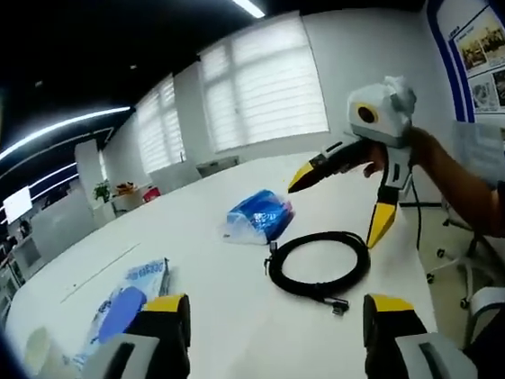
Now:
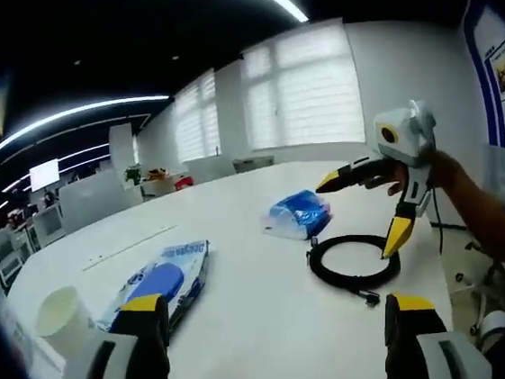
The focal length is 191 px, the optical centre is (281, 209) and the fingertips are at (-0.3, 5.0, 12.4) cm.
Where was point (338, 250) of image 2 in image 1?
[299, 253]
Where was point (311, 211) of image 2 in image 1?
[270, 212]
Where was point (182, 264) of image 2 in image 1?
[144, 286]
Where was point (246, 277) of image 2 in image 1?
[205, 294]
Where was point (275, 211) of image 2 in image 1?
[232, 217]
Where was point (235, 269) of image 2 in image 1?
[194, 286]
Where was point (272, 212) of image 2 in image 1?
[229, 219]
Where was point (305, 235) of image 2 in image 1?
[264, 240]
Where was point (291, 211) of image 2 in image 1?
[246, 216]
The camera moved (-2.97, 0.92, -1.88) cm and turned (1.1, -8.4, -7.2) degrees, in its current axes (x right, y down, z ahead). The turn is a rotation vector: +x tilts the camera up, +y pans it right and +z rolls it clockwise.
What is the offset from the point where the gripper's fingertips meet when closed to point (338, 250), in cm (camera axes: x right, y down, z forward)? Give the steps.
Match in image 1: (299, 253)
Lens distortion: too large to triangulate
Estimated depth ≈ 27.4 cm
Right of the camera ≈ 8.6 cm
Down from the camera ≈ 6.2 cm
From the fingertips = (right, down, depth) - fingertips = (8.6, 6.2, 27.4) - (-0.3, 5.0, 12.4) = (8.9, 1.2, 15.0) cm
Between the fingers? no
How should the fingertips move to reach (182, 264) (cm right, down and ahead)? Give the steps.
Match in image 1: (144, 286)
Lens distortion: too large to triangulate
Estimated depth ≈ 25.2 cm
Right of the camera ≈ -14.9 cm
Down from the camera ≈ 8.3 cm
From the fingertips = (right, down, depth) - fingertips = (-14.9, 8.3, 25.2) - (-0.3, 5.0, 12.4) = (-14.6, 3.3, 12.8) cm
Between the fingers? no
